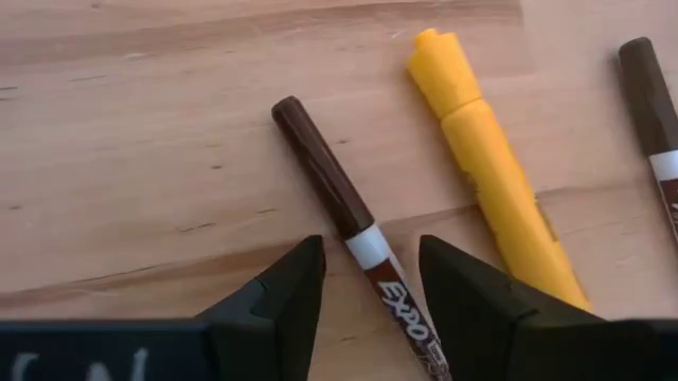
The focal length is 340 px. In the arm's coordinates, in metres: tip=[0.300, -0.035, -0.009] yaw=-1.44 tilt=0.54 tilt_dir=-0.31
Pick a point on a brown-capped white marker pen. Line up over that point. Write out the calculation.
Brown-capped white marker pen: pixel (355, 229)
Spot straight below the gripper: (373, 253)
Error right in the image ≈ -0.007 m
Error up in the image ≈ 0.008 m
Image right, in the arm's axes = (cos(yaw), sin(yaw)) = (cos(-1.44), sin(-1.44)) = (0.130, -0.991)
Image up, in the arm's axes = (-sin(yaw), cos(yaw)) = (0.991, 0.130)
Move = error right × image right + error up × image up = -0.007 × (0.130, -0.991) + 0.008 × (0.991, 0.130) = (0.007, 0.008) m
New position = tip + move = (0.300, -0.035) + (0.007, 0.008) = (0.307, -0.027) m
Distance to move = √(0.007² + 0.008²) = 0.011 m
Lined up to begin with (within 0.02 m)? 0.011 < 0.02, so yes
